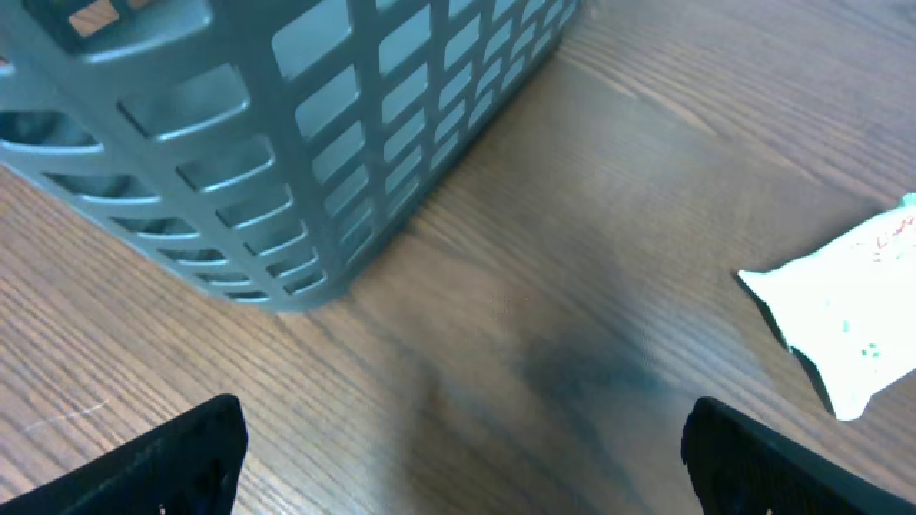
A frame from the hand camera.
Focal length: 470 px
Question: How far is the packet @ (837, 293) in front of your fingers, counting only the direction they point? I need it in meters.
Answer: The packet @ (837, 293) is 0.140 meters ahead.

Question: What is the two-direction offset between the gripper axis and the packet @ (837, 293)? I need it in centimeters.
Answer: It's 19.9 centimeters right and 5.2 centimeters down.

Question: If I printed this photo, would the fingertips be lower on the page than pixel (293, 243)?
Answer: Yes.

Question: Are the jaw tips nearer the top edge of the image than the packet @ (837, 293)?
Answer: No.

